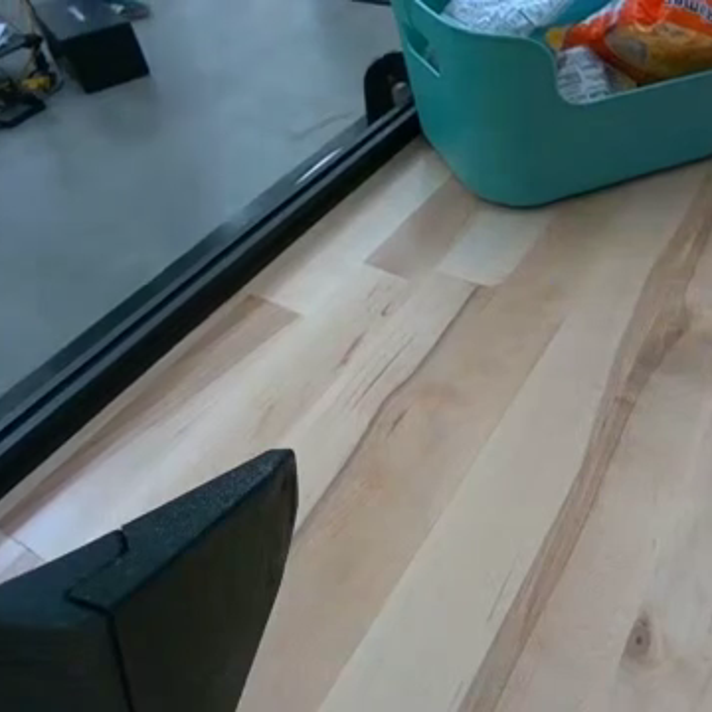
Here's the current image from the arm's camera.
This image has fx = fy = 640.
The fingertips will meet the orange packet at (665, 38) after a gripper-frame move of 115 mm to the right, 107 mm up and 325 mm forward.
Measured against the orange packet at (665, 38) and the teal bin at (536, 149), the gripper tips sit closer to the teal bin.
